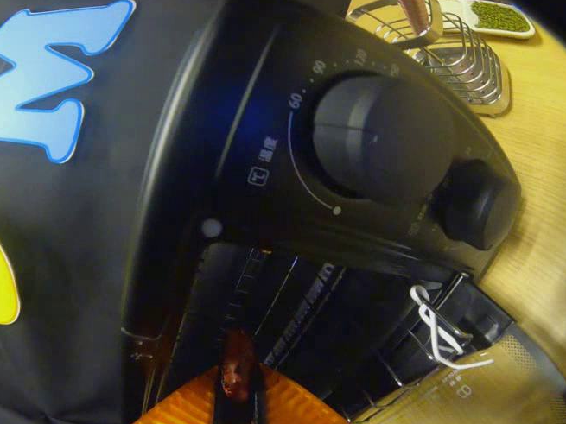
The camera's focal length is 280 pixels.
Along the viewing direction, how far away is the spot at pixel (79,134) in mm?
Relative to the camera, the spot at pixel (79,134) sits at a depth of 308 mm.
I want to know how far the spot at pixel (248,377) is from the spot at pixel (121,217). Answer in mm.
Straight-line distance, the spot at pixel (248,377) to the spot at pixel (121,217): 362 mm.
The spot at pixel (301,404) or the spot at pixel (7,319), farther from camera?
Of the spot at pixel (301,404) and the spot at pixel (7,319), the one with the larger depth is the spot at pixel (7,319).
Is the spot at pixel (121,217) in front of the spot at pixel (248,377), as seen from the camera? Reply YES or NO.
NO.
